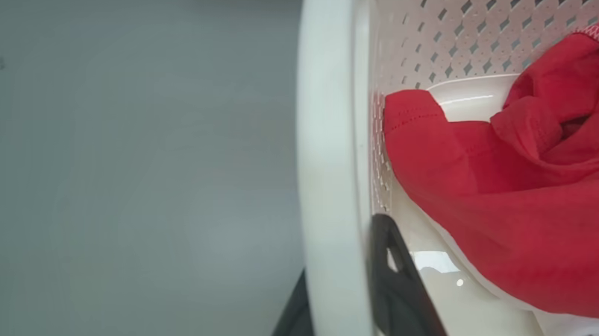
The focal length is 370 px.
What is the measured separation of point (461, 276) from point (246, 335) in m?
0.146

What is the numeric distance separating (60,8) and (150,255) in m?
0.192

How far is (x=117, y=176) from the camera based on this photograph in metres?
0.271

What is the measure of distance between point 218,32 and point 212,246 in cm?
15.4

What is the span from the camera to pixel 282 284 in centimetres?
24.5

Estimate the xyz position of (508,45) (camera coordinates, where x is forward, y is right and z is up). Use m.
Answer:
(0.192, 0.114, 0.068)

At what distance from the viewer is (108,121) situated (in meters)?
0.279

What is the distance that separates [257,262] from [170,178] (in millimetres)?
84

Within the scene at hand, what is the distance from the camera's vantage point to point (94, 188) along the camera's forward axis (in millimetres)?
270

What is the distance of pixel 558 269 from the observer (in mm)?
144

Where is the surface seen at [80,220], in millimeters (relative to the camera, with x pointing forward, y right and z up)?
(266, -147, -37)

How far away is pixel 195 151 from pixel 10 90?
13.9 cm

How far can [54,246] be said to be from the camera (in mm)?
263

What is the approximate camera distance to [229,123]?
273 mm

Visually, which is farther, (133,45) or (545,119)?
(133,45)

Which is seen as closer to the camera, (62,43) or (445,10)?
(445,10)

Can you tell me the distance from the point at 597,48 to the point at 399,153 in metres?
0.119

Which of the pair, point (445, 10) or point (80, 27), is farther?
point (80, 27)

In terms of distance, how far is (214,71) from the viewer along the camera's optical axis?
281 millimetres

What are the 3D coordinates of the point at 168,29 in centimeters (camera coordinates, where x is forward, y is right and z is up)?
(29.0, -9.2, 9.8)

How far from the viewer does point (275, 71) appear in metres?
0.276
